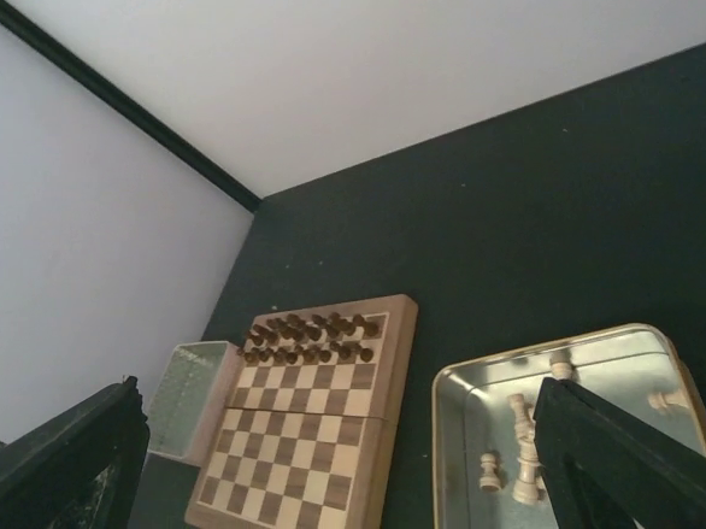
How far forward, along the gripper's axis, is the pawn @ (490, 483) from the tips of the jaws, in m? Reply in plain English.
Along the tool axis, the pawn @ (490, 483) sits beyond the tool tip by 0.183 m.

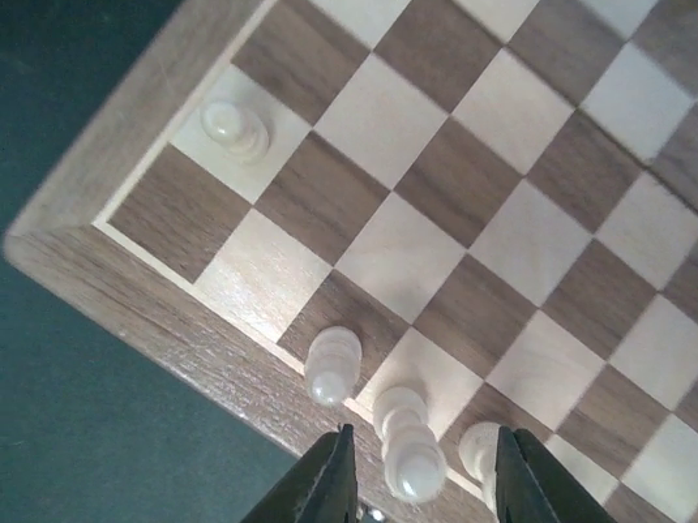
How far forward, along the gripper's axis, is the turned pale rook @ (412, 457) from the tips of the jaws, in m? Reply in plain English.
Along the tool axis, the turned pale rook @ (412, 457) sits beyond the tool tip by 0.017 m.

